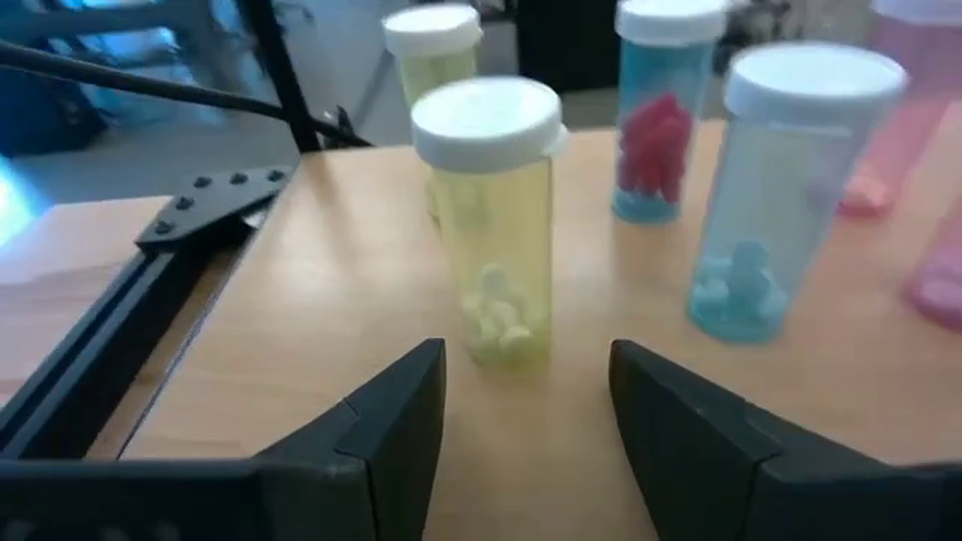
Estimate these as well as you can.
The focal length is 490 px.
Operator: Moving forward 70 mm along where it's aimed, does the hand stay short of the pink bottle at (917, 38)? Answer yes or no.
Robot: No.
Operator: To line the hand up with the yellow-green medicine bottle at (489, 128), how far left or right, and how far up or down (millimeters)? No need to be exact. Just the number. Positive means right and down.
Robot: [-9, -51]
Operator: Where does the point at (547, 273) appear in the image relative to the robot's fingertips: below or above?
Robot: Above.
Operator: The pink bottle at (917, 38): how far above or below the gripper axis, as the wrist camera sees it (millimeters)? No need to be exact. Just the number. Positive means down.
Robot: -69
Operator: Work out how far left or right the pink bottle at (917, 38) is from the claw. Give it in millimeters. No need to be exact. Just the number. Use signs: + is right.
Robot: 95
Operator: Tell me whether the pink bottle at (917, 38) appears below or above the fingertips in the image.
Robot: Above.
